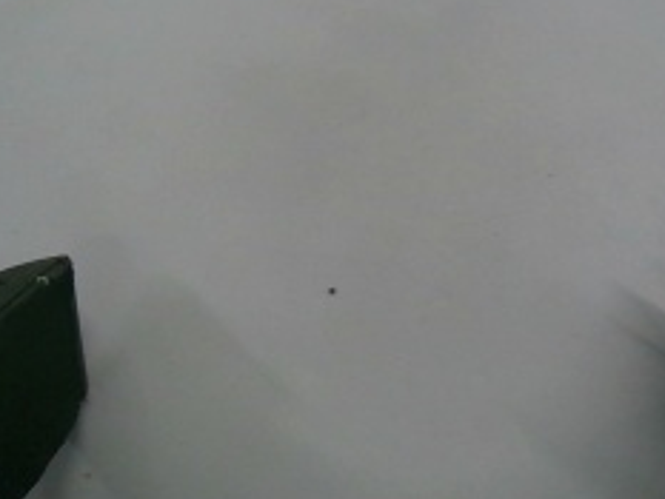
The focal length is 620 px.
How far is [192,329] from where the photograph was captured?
10.0cm

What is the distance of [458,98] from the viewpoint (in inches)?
4.63

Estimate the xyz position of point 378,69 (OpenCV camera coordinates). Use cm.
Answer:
(0.9, -3.5, 12.0)

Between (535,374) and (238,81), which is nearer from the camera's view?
(535,374)

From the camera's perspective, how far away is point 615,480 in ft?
0.30

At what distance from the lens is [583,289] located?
0.10m

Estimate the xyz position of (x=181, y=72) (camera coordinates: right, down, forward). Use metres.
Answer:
(-0.030, -0.035, 0.120)

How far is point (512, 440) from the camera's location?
93 millimetres

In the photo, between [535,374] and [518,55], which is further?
[518,55]

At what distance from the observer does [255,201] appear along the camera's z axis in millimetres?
109

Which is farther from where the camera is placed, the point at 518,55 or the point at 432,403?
the point at 518,55

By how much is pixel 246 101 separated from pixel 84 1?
4.4 centimetres

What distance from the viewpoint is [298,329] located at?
0.10 metres

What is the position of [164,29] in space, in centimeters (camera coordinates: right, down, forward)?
(-3.4, -4.5, 12.5)

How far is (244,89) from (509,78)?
0.05 m

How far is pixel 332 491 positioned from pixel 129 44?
0.09 meters

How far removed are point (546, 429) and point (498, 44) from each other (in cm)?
7.4

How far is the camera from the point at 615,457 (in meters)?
0.09

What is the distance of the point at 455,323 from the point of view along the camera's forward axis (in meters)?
0.10

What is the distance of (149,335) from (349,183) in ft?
0.14

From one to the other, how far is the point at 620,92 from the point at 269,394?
0.283 feet
